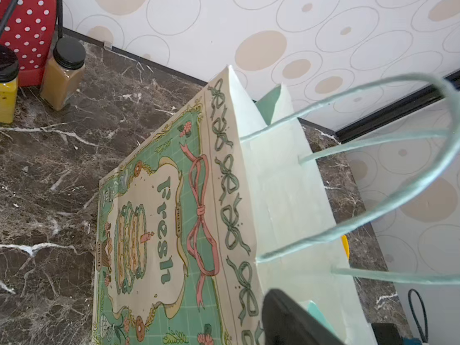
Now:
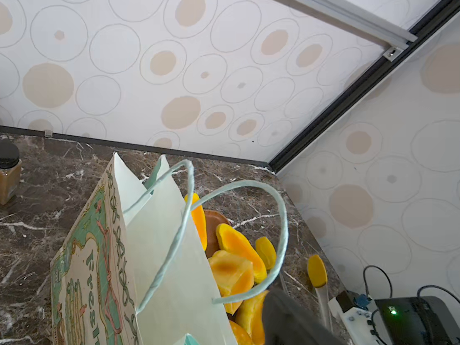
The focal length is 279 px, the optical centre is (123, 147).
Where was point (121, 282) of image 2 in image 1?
[225, 221]
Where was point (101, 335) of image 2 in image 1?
[176, 270]
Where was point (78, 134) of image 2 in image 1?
[139, 53]
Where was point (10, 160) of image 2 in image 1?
[74, 62]
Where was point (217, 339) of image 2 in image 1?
[333, 313]
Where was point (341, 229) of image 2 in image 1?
[403, 219]
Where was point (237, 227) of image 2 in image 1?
hidden
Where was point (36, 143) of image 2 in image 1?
[95, 53]
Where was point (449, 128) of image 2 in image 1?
out of view
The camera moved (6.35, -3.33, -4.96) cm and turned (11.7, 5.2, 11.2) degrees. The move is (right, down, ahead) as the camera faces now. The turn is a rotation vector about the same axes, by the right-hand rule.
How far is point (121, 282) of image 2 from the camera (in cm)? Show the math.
Same point in image 1: (225, 221)
Lens distortion: small, but non-square pixels can throw off triangulation
Estimated depth ≈ 22.6 cm
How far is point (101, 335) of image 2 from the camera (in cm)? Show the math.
Same point in image 1: (176, 270)
Lens distortion: small, but non-square pixels can throw off triangulation
Estimated depth ≈ 25.3 cm
